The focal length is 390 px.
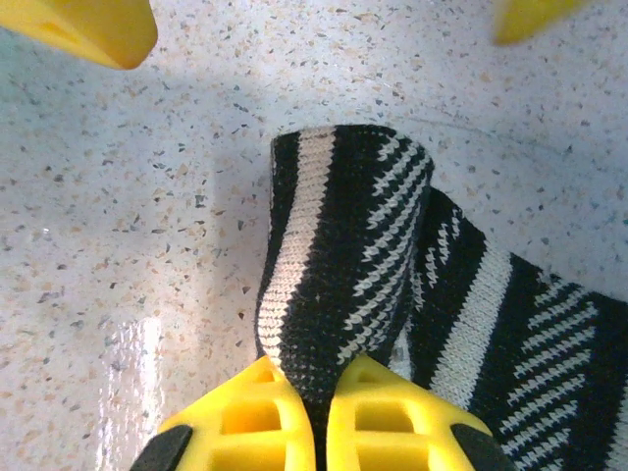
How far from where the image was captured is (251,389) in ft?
0.25

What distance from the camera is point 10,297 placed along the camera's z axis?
4.86 inches

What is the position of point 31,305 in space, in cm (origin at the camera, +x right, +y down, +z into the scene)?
(-9.2, 2.1, 12.3)

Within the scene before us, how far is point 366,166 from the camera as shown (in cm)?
8.6

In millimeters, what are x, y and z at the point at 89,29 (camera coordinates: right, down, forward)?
(-42, -39, 70)

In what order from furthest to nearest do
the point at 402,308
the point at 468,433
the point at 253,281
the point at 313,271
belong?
the point at 253,281 > the point at 402,308 > the point at 313,271 > the point at 468,433

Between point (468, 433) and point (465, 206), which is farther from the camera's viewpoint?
point (465, 206)

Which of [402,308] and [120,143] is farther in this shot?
[120,143]

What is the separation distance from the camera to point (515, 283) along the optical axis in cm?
11.9

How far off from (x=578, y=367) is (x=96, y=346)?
14.5 cm

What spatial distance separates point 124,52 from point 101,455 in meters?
0.11

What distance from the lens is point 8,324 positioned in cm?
12.0

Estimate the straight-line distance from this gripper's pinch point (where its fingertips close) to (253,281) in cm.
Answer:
4.5

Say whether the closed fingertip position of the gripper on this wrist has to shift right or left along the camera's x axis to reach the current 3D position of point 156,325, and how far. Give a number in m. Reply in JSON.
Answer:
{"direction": "left", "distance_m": 0.052}

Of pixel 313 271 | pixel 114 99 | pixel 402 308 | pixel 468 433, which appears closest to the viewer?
pixel 468 433

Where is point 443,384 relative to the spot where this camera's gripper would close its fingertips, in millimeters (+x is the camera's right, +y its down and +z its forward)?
(35, 7, 16)

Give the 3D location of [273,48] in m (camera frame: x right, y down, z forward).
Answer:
(-0.018, -0.082, 0.163)

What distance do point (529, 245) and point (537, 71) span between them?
0.08 m

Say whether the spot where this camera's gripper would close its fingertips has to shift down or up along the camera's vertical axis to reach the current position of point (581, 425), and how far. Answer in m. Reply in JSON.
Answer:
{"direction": "down", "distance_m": 0.018}

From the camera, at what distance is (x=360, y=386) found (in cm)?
7.6

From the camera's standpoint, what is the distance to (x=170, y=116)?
0.491 feet

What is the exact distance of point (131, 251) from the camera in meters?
0.13

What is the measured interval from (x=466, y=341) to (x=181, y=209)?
10.3 centimetres

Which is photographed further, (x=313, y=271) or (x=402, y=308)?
(x=402, y=308)

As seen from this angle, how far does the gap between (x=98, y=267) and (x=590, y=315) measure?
158 mm

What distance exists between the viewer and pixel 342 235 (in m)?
0.08
